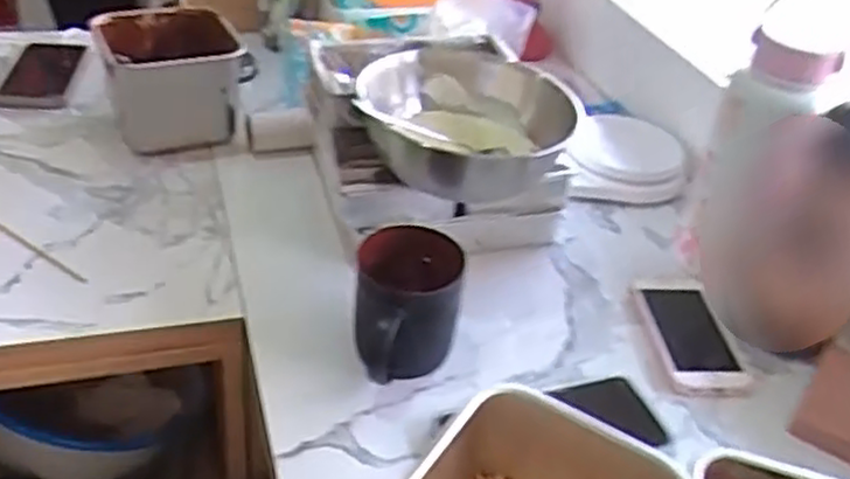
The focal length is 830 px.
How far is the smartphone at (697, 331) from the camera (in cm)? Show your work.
Edge pixels: (654, 279), (720, 394)
Physical size across the view ~ 11.4 cm
Apparent size = sqrt((720 - 654)**2 + (394 - 279)**2) = 133 px
Depth = focal length * physical size / apparent size = 830 * 11.4 / 133 = 71.1 cm
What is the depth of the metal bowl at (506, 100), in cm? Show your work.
Edge pixels: (357, 76), (573, 136)
Physical size across the view ~ 20.1 cm
Apparent size = sqrt((573 - 357)**2 + (136 - 76)**2) = 224 px
Depth = focal length * physical size / apparent size = 830 * 20.1 / 224 = 74.5 cm
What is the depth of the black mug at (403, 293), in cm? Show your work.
Edge pixels: (410, 224), (410, 378)
Physical size across the view ~ 11.9 cm
Apparent size = 378 - 224 = 154 px
Depth = focal length * physical size / apparent size = 830 * 11.9 / 154 = 64.1 cm
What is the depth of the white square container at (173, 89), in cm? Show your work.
Edge pixels: (104, 70), (256, 70)
Physical size across the view ~ 16.6 cm
Apparent size = 256 - 104 = 152 px
Depth = focal length * physical size / apparent size = 830 * 16.6 / 152 = 90.6 cm
